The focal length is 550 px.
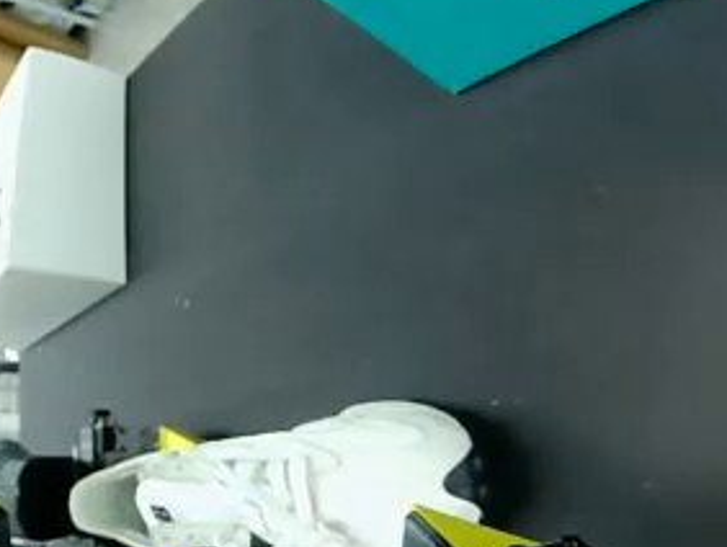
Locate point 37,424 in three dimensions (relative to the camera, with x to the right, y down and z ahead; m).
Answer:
(-0.475, 0.223, 0.681)

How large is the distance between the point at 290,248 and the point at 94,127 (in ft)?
1.164

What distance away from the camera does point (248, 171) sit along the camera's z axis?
0.455 meters

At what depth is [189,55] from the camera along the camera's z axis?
554mm

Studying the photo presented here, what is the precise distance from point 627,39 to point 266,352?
329 millimetres

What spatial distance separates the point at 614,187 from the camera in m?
0.267

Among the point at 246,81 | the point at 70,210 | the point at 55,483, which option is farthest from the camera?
the point at 70,210

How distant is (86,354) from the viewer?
599 millimetres

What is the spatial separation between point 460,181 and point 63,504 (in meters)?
0.374

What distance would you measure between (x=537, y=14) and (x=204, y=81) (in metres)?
0.368

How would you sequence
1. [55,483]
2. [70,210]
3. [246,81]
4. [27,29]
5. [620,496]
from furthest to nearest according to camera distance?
1. [27,29]
2. [70,210]
3. [246,81]
4. [55,483]
5. [620,496]

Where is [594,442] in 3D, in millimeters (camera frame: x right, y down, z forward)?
(121, 79, 250)

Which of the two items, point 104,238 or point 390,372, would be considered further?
point 104,238

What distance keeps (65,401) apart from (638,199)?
0.674m

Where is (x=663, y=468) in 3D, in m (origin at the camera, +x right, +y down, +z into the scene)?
(0.152, 0.086, 0.225)

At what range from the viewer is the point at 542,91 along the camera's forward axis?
300 mm

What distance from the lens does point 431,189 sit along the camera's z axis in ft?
1.114

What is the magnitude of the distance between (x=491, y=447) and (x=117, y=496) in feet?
0.884

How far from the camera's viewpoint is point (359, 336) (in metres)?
0.354

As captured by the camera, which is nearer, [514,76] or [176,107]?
[514,76]

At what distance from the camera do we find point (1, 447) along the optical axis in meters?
0.389

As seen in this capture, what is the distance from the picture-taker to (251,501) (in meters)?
0.264

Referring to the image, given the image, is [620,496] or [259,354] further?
[259,354]
